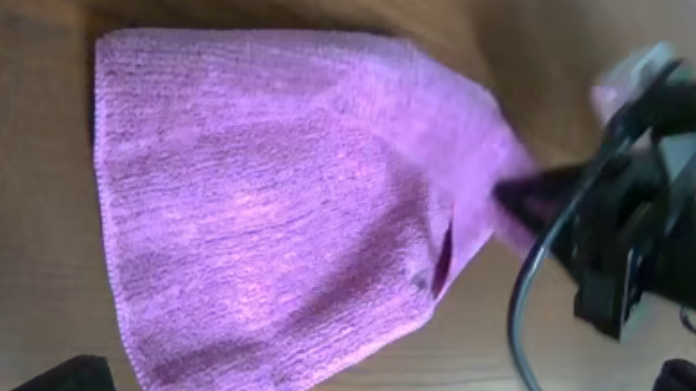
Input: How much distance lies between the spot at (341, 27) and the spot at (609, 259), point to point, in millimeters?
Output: 183 mm.
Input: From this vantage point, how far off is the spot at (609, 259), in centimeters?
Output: 26.4 cm.
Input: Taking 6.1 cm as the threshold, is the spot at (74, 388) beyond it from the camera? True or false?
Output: True.
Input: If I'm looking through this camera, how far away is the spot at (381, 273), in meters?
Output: 0.323 m.
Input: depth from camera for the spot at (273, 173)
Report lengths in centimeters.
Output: 28.4 cm.
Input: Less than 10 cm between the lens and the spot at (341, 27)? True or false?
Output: False.
